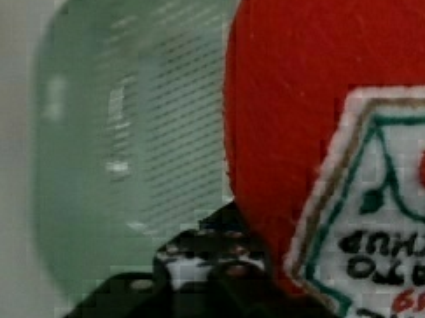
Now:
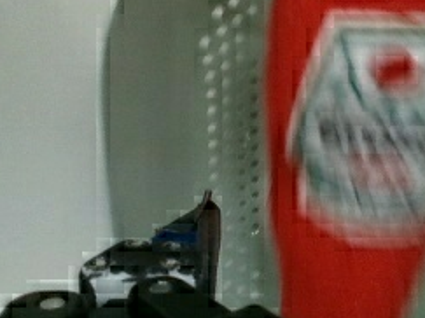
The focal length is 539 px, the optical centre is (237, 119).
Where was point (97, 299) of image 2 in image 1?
on the gripper
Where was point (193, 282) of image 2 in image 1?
on the gripper
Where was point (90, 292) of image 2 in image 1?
on the gripper
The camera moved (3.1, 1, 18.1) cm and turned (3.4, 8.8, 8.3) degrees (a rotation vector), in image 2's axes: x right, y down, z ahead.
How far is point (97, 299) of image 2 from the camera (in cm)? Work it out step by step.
Match in image 1: it moves with the camera, so can't triangulate
Estimated depth: about 10.6 cm
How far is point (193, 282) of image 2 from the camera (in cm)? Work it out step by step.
Match in image 1: it moves with the camera, so can't triangulate
Estimated depth: about 10.9 cm
